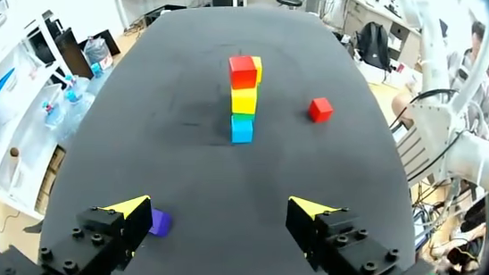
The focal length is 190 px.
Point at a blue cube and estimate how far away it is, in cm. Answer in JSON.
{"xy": [242, 127], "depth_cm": 27.0}
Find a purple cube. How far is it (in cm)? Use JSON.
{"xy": [161, 220], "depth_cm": 19.9}
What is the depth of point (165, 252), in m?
0.200
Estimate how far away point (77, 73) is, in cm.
134.1
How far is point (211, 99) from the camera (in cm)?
34.8
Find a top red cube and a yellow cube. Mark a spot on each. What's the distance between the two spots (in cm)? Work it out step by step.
Top red cube: pixel (242, 68), depth ≈ 21.0 cm
Yellow cube: pixel (244, 99), depth ≈ 22.8 cm
Offset across the image ≈ 3.5 cm
Depth offset = 22.8 − 21.0 = 1.8 cm
Straight-line distance = √(offset across the image² + depth offset²) = √(3.5² + 1.8²) = 3.9 cm
